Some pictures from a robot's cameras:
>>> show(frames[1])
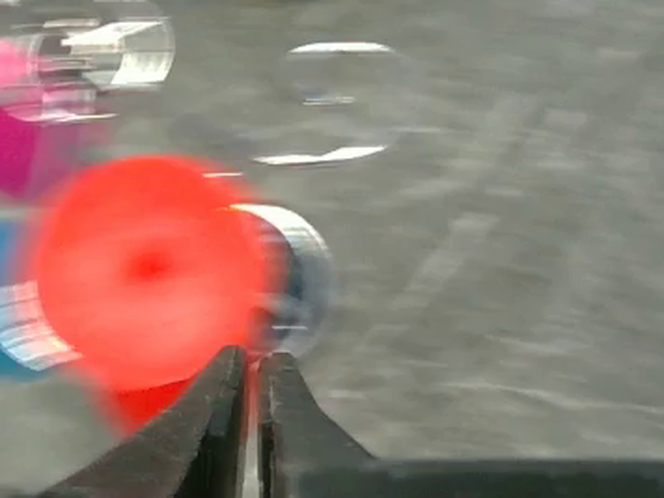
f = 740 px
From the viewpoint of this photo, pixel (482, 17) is 63.6 centimetres away.
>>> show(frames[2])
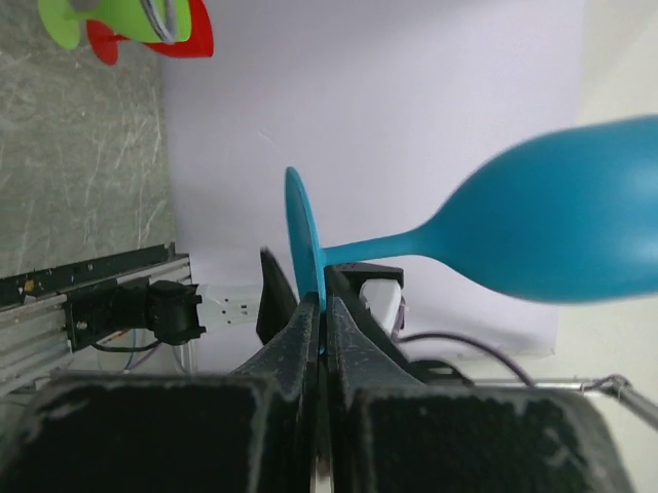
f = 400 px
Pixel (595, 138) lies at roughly 15.7 centimetres from the camera.
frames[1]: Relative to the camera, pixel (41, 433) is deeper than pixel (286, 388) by 42.2 centimetres.
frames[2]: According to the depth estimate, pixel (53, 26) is 52.2 centimetres from the camera.
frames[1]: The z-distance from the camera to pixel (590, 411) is 52.2 centimetres.
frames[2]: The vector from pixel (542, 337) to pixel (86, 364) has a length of 87.4 centimetres.
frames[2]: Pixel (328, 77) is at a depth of 83.4 centimetres.
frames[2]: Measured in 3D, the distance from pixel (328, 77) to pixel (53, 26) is 48.1 centimetres.
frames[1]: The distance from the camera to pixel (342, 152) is 60.3 centimetres.
